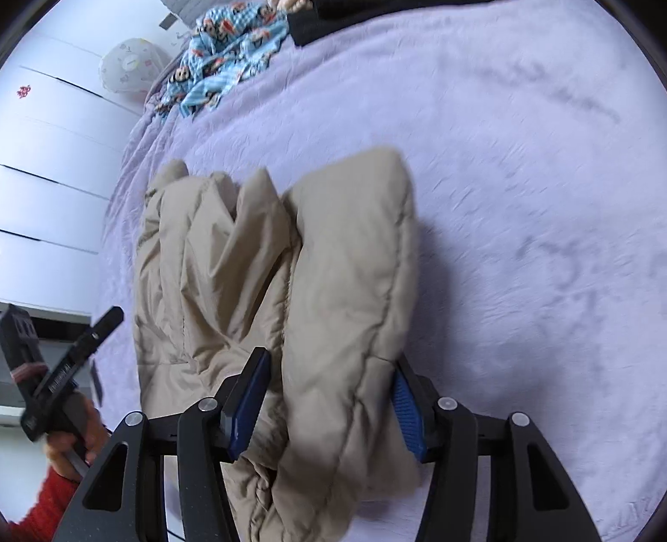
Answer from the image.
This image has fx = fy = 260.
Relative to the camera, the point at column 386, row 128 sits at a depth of 0.199 meters.
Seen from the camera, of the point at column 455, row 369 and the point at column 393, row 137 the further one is the point at column 393, row 137.
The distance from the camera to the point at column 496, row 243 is 0.167 meters.
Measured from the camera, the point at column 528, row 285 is 0.147 meters away.
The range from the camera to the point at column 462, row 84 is 0.155 meters.
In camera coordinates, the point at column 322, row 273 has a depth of 0.115 meters.
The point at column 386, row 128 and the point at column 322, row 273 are 0.157 meters apart.
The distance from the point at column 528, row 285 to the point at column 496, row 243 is 0.039 meters.
